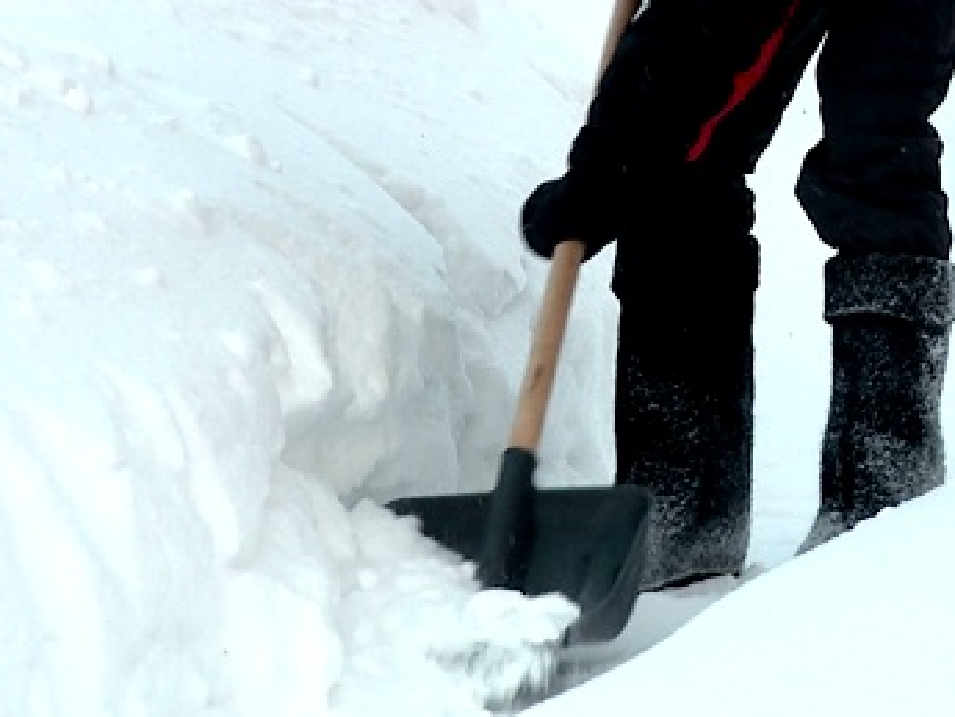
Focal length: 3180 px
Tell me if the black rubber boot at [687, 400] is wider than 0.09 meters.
yes

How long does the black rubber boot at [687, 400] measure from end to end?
~0.39 meters

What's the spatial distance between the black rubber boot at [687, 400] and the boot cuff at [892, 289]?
~0.33 meters

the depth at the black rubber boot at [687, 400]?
~3.70 meters

